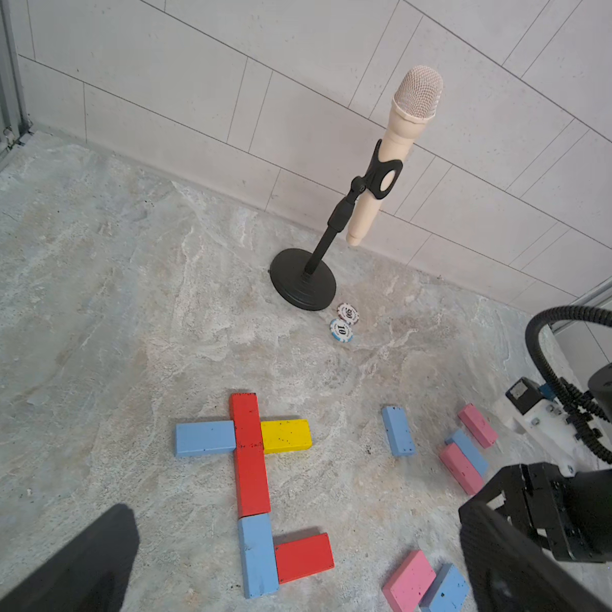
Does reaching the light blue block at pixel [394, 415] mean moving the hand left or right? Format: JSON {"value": "right"}
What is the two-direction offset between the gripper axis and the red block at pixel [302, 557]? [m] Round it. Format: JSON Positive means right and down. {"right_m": 0.00, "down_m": 0.25}
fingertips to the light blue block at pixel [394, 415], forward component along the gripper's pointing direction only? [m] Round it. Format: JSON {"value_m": 0.30}
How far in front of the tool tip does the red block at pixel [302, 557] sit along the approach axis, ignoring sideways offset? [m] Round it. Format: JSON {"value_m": 0.13}
